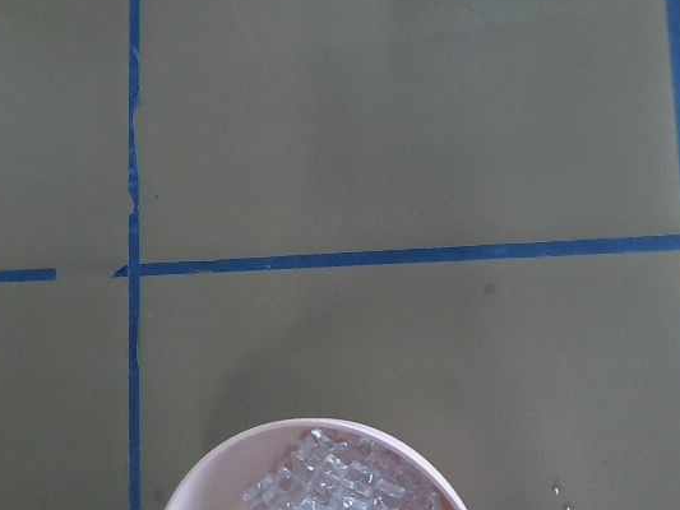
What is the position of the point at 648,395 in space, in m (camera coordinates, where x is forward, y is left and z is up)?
(0.378, -0.199, -0.091)

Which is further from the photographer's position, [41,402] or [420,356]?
[41,402]

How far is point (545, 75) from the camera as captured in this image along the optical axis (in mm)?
404

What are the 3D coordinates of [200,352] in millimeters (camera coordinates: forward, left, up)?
(458, 107, -75)

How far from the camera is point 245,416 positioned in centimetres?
44.6

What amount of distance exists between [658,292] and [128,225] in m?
0.395

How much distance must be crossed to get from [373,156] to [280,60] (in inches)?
4.24

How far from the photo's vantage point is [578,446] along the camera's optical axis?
1.268ft

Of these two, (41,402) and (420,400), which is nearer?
(420,400)

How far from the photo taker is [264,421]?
0.441 m

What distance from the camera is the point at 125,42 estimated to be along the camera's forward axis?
1.611ft

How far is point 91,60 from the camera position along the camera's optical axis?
0.499 m

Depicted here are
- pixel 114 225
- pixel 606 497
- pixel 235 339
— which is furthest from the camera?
pixel 114 225

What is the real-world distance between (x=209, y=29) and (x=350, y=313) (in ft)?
0.829

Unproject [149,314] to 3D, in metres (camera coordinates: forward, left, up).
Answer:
(0.471, 0.150, -0.047)

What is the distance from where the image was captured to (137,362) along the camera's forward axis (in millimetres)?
471

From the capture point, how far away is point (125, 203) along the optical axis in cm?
48.2

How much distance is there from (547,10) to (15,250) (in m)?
0.463

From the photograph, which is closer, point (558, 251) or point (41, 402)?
point (558, 251)

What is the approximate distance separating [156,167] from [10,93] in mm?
162

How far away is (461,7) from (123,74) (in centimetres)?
27.7

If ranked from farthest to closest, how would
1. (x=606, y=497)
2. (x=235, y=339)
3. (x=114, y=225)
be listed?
(x=114, y=225)
(x=235, y=339)
(x=606, y=497)

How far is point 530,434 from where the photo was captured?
394mm
